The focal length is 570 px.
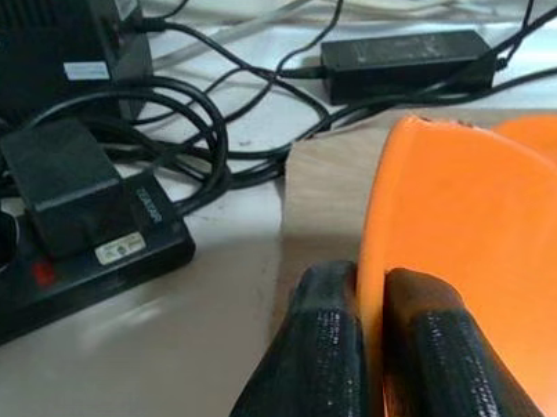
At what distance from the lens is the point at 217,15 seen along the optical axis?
0.466 m

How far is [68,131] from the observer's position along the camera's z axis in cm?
28.4

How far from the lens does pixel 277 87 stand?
450 millimetres

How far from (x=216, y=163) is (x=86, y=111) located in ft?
0.269

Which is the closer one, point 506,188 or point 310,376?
point 310,376

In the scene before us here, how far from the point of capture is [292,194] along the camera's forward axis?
335 mm

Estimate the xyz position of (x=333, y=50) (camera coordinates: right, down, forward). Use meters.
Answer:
(0.044, -0.123, 0.443)

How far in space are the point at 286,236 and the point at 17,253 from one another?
0.136 metres

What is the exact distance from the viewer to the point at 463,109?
0.402 meters

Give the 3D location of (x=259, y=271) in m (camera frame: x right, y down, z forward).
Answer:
(-0.010, 0.034, 0.299)

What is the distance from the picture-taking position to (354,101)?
43.1cm

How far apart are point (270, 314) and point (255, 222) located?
72 millimetres

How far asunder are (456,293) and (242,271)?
22.7 centimetres

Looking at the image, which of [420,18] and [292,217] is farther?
[420,18]

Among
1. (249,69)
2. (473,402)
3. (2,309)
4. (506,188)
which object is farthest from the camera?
(249,69)

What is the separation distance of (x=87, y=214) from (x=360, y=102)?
219mm

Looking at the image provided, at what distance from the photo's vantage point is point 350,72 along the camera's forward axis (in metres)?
0.419

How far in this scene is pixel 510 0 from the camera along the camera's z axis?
0.437 metres

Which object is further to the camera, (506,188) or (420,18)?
(420,18)

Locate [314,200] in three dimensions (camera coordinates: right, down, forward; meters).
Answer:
(0.022, -0.004, 0.328)

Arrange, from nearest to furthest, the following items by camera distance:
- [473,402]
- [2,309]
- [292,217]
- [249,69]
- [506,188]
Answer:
1. [473,402]
2. [506,188]
3. [2,309]
4. [292,217]
5. [249,69]

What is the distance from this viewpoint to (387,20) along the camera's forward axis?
0.456 m

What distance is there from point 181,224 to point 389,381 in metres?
0.236
